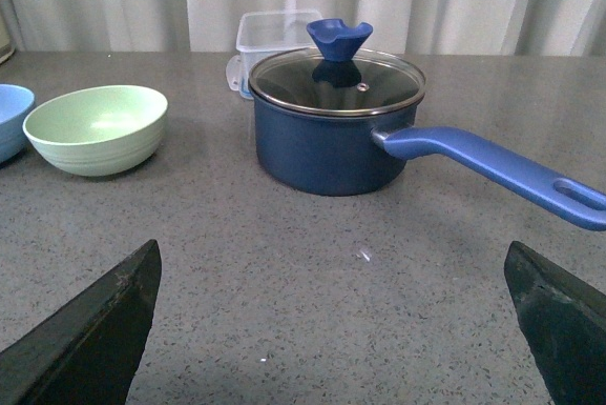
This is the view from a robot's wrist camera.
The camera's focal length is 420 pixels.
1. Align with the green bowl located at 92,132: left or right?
left
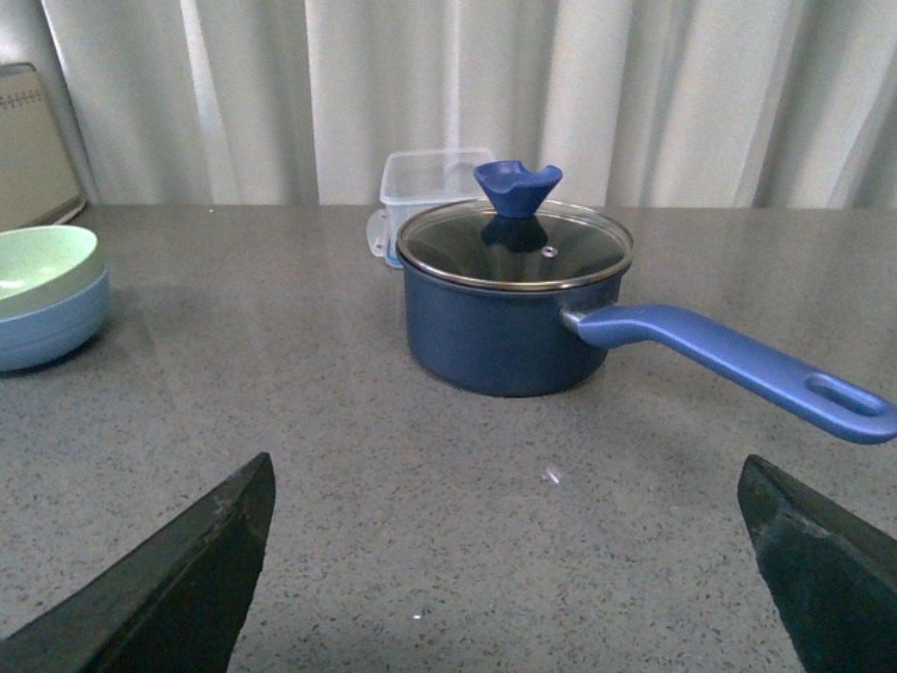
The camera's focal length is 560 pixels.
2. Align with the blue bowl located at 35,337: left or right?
left
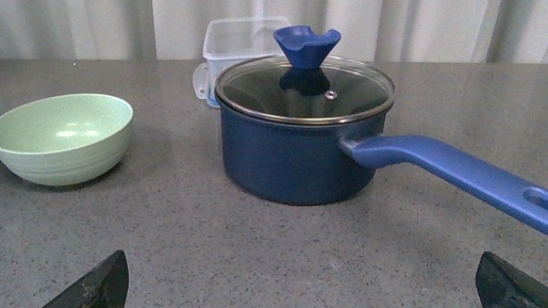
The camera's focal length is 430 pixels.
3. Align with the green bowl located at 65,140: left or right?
left
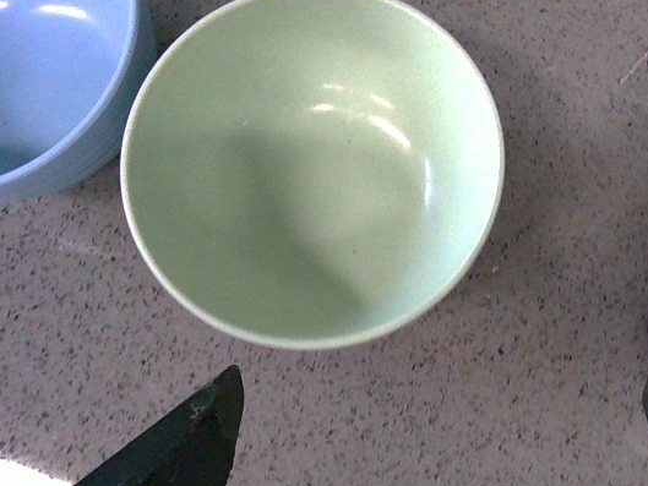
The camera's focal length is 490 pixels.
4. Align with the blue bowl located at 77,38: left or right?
left
